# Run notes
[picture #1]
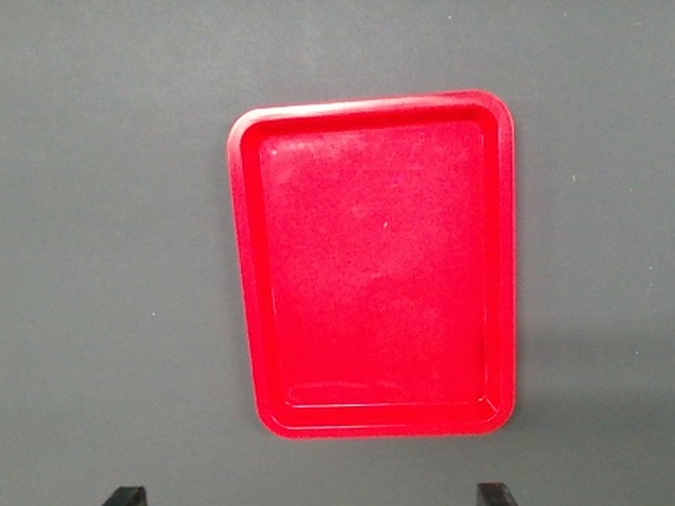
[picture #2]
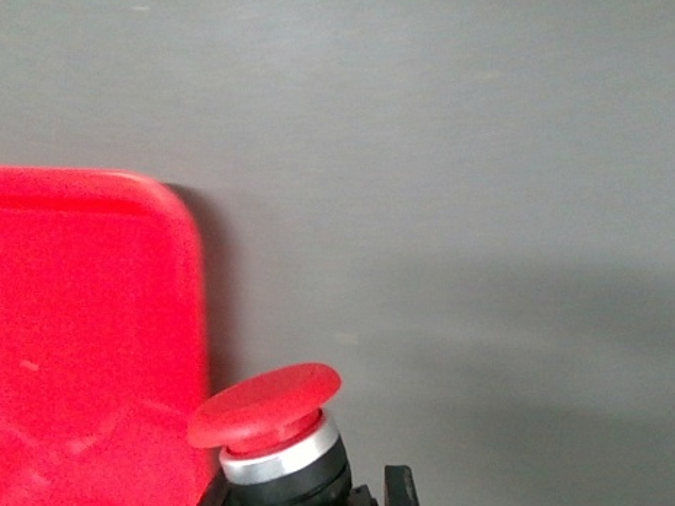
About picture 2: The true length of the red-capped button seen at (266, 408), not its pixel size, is 3.8 cm.
